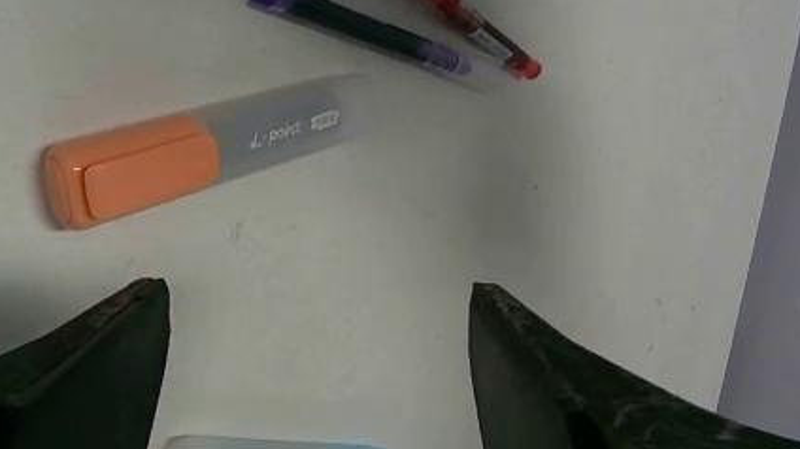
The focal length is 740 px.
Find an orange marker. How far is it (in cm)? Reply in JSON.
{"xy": [102, 178], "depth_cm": 19.1}
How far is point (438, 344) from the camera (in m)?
0.35
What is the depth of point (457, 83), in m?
0.32
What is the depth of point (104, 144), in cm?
19.4
